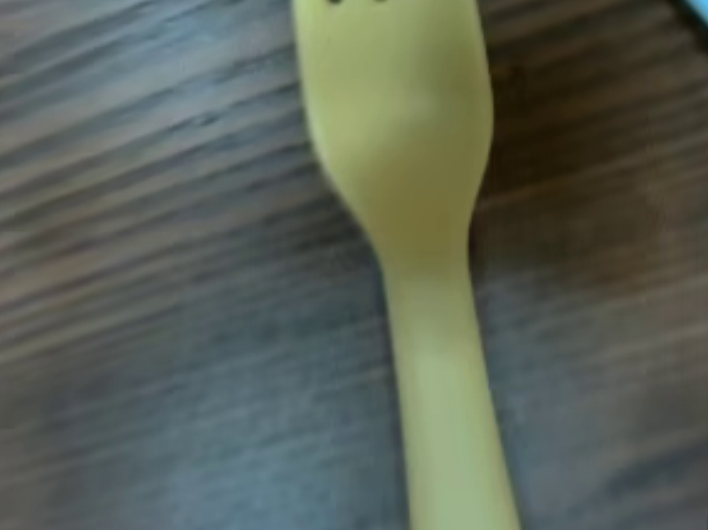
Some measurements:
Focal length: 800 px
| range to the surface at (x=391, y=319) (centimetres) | 12.2 |
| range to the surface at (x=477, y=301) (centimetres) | 12.6 |
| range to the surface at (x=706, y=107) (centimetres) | 11.6 |
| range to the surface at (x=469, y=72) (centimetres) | 10.8 |
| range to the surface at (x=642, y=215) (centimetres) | 12.2 |
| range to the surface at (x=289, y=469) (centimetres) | 13.7 |
